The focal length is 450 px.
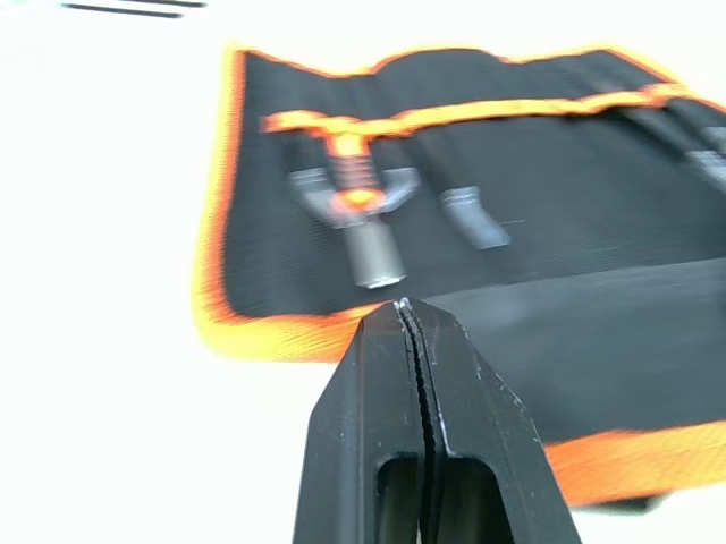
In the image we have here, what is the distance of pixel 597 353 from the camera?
0.10m

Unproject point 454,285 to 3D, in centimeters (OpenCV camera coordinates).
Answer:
(2.5, 0.4, 12.3)

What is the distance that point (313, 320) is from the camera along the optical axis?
0.11 metres

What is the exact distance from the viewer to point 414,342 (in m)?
0.08

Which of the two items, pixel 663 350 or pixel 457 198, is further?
pixel 457 198

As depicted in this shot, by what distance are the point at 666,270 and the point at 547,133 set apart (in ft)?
0.25

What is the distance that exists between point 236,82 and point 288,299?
0.12m

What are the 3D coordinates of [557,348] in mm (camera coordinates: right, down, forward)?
(46, 18, 105)

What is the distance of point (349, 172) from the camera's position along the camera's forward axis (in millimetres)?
156

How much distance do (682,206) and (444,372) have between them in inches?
4.97

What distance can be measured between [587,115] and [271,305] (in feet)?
0.52

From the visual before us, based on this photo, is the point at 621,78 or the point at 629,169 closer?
the point at 629,169

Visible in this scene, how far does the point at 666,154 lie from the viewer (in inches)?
6.56

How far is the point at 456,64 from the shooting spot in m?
0.22

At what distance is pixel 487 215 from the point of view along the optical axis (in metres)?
0.14

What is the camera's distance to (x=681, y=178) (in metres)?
0.16

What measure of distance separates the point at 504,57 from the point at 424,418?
9.12 inches

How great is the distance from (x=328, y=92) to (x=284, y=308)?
121mm

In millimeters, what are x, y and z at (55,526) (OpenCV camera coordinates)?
(-58, 48, 83)

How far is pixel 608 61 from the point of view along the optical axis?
0.729ft

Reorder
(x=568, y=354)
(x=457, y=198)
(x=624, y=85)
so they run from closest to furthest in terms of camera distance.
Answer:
1. (x=568, y=354)
2. (x=457, y=198)
3. (x=624, y=85)

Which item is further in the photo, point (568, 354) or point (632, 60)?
point (632, 60)

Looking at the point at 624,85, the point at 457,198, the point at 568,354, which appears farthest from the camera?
the point at 624,85
